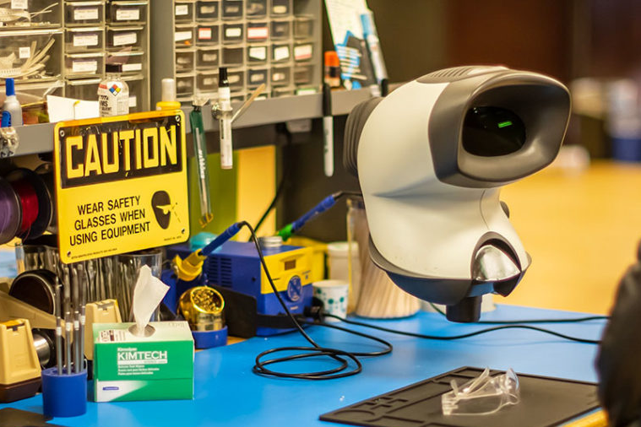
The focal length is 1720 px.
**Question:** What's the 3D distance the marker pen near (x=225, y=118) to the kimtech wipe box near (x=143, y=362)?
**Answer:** Approximately 0.46 m.

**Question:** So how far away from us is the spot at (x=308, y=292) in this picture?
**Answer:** Approximately 2.59 m.

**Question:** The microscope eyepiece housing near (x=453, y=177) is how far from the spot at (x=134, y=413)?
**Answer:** Approximately 0.50 m.

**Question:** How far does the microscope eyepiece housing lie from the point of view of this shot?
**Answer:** Approximately 2.18 m.

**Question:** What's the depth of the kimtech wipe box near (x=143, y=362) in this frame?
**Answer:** Approximately 2.13 m.

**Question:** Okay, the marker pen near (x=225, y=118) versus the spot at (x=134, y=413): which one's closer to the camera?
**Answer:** The spot at (x=134, y=413).

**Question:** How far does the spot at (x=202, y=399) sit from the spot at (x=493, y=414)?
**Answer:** Approximately 0.36 m.

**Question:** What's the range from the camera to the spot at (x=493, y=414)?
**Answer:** Approximately 2.05 m.

